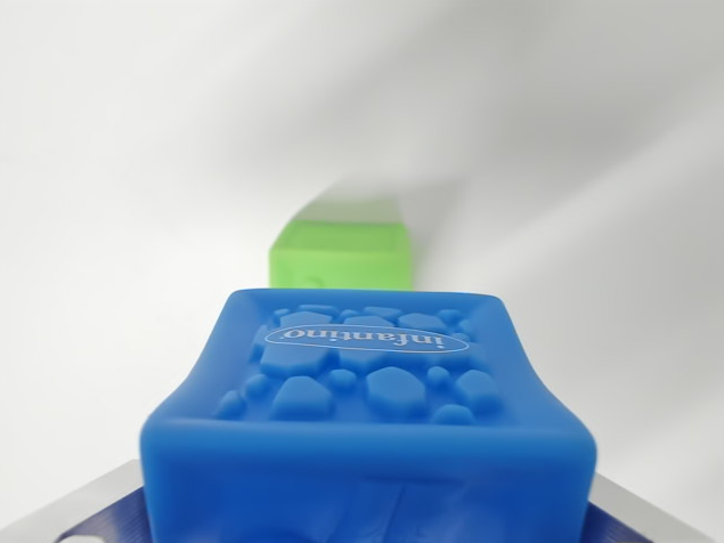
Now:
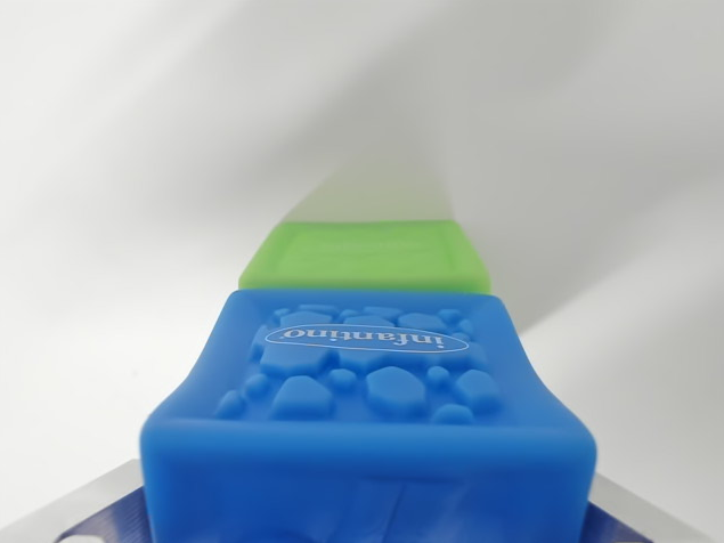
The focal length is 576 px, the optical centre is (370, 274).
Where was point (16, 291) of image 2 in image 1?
[115, 257]
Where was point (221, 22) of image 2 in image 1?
[260, 93]
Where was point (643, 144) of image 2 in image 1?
[523, 180]
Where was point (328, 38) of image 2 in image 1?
[327, 106]
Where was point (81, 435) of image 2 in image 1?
[149, 357]
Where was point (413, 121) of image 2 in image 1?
[378, 159]
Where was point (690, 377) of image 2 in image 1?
[557, 333]
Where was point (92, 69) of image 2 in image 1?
[178, 117]
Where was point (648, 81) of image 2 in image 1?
[525, 141]
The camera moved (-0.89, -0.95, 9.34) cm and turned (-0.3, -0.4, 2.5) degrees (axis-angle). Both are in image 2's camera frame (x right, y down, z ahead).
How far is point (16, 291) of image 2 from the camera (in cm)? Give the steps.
In image 1: (115, 257)
Lens distortion: small
With the camera's turn undone = (115, 257) rotated by (0.3, 0.4, -2.5) degrees = (119, 265)
Parallax in x = 119 - 16 = 103 px
Pixels from centre = 119 - 370 = -251 px
Depth = (focal length * move right - pixels from centre * move ahead) / parallax = (576 * (-0.89) - (-251) * 9.34) / 103 = (-512.64 - (-2344.34)) / 103 = 1831.7 / 103 = 17.8 cm
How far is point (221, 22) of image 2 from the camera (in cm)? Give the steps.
In image 1: (260, 93)
Lens distortion: small
With the camera's turn undone = (260, 93) rotated by (0.3, 0.4, -2.5) degrees = (256, 95)
Parallax in y = 95 - 22 = 73 px
Pixels from centre = 95 - 274 = -179 px
Depth = (focal length * move down - pixels from centre * move ahead) / parallax = (576 * (-0.95) - (-179) * 9.34) / 73 = (-547.2 - (-1671.86)) / 73 = 1124.66 / 73 = 15.4 cm
